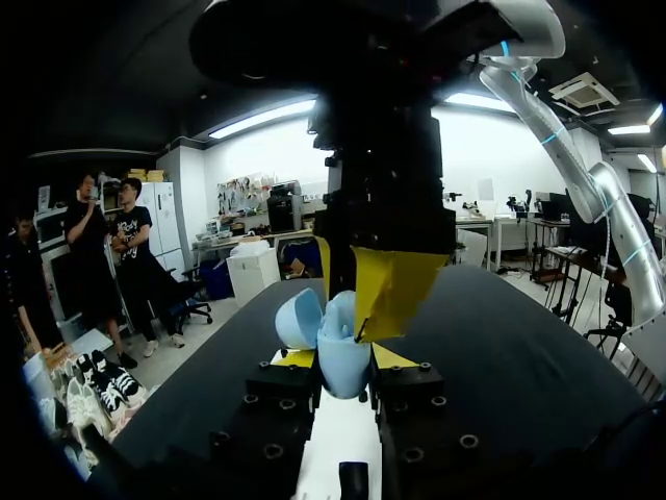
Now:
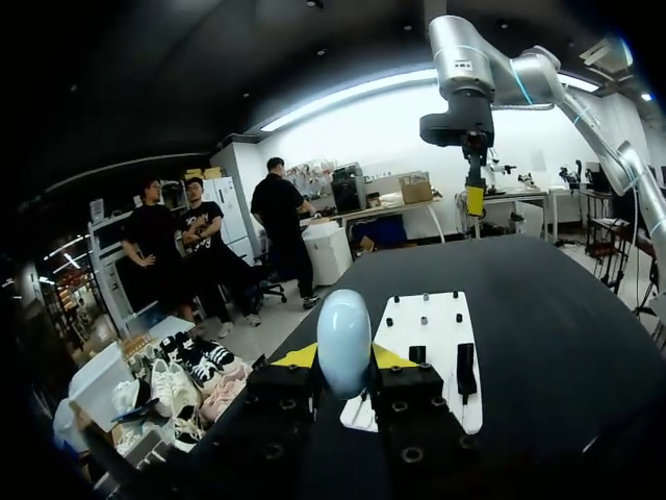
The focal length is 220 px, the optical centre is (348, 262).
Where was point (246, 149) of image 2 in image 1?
[192, 154]
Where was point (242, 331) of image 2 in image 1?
[167, 352]
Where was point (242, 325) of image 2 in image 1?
[167, 345]
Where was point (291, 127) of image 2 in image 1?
[240, 136]
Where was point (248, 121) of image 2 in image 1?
[198, 125]
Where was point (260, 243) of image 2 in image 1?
[192, 257]
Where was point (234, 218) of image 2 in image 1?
[169, 227]
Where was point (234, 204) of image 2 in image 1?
[171, 212]
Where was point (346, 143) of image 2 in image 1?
[289, 159]
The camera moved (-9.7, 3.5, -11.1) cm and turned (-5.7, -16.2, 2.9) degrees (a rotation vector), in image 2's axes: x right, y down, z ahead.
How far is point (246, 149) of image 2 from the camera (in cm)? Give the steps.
In image 1: (192, 154)
Lens distortion: too large to triangulate
Depth ≈ 334.2 cm
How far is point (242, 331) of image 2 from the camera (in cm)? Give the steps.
In image 1: (167, 352)
Lens distortion: too large to triangulate
Depth ≈ 201.1 cm
